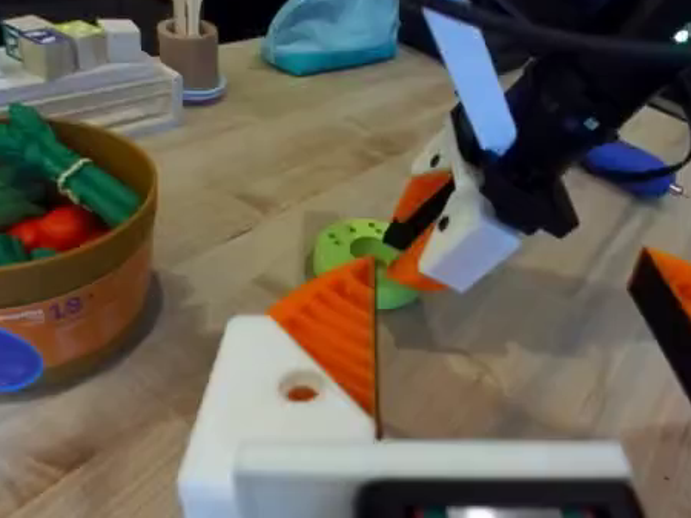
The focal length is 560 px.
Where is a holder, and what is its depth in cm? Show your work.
Position in the image: (188, 54)
Endpoints: (160, 53), (217, 53)
Size in the image = 217 - 160 = 57 px
Physical size: about 5.5 cm
Depth = focal length * physical size / size in the image = 560 * 5.5 / 57 = 54.0 cm
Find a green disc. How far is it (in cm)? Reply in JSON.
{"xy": [349, 242], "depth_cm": 42.6}
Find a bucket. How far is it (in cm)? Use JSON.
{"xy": [52, 309], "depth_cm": 26.0}
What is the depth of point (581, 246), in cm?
52.6
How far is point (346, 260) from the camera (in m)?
0.41
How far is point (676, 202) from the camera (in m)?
0.64
